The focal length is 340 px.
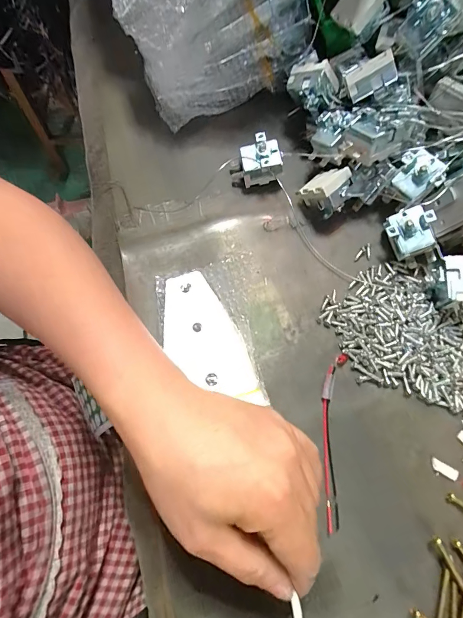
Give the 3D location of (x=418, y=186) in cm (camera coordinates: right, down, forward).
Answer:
(15.1, -9.9, 27.4)

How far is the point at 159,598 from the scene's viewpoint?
0.710ft

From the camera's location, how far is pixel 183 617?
0.690ft

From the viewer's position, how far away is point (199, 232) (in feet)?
0.953

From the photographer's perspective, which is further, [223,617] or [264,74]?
[264,74]

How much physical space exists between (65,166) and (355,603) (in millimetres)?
1416

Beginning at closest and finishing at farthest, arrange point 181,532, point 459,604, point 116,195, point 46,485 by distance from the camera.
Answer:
point 181,532
point 459,604
point 46,485
point 116,195

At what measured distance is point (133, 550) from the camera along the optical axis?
12.91 inches

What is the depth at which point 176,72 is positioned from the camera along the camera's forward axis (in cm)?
30.6

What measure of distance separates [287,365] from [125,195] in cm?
20.9

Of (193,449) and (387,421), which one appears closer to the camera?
(193,449)

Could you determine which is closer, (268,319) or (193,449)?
(193,449)

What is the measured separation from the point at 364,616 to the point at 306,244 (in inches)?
10.36

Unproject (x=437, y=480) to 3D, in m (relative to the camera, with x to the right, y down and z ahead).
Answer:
(0.144, 0.120, 0.237)

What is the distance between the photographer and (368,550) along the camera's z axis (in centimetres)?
22.2

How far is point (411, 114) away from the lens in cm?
27.1

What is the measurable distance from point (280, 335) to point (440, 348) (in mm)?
124

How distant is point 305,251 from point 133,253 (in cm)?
14.8

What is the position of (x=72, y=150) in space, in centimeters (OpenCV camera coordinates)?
(-53.7, -53.3, 114.5)

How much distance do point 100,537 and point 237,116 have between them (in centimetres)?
43.1

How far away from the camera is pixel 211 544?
0.155m

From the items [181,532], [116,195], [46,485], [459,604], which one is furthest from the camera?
[116,195]

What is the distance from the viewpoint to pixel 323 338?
0.270 metres
